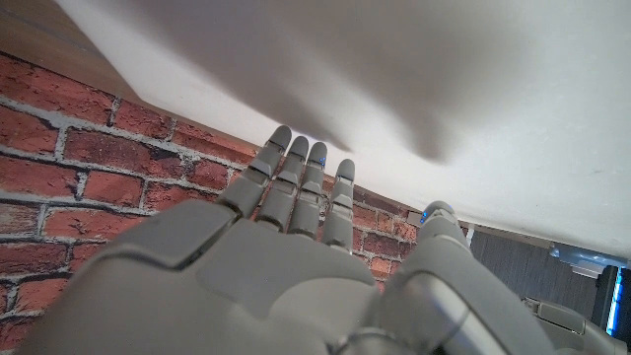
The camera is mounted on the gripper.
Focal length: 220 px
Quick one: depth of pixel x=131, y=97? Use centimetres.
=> 38.0 cm.
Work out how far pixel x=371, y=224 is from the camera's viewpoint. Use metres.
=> 0.750 m.
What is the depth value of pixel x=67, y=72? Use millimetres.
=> 347 mm.
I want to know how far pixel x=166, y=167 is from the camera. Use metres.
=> 0.497 m.
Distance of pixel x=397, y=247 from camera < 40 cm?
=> No.
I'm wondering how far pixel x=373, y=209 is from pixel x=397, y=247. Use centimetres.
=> 18.4 cm.
